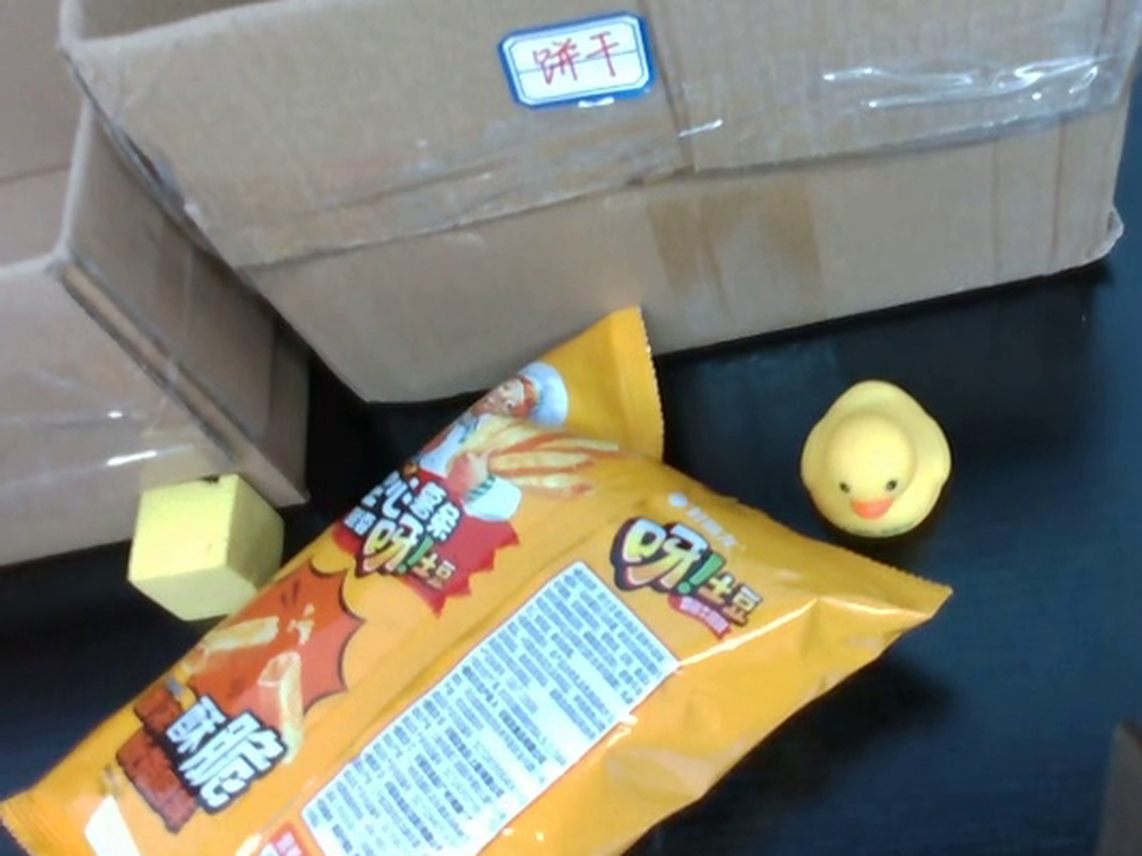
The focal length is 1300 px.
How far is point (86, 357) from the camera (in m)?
0.386
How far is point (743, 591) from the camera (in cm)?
36.0
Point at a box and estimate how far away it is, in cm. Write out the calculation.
Pixel: (494, 112)
Opposite edges: (127, 156), (1117, 156)
Size in pixels = 1117 - 127 = 990 px
True size ≈ 29.2 cm
Depth = focal length * true size / size in pixels = 1300 * 29.2 / 990 = 38.3 cm
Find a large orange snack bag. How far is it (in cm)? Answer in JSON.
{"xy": [526, 653], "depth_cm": 35.6}
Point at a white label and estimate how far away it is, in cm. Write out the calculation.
Pixel: (432, 792)
Opposite edges: (433, 689), (535, 799)
Size in pixels = sqrt((535 - 433)^2 + (799 - 689)^2) = 150 px
True size ≈ 4.2 cm
Depth = focal length * true size / size in pixels = 1300 * 4.2 / 150 = 36.4 cm
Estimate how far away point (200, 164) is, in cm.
36.4
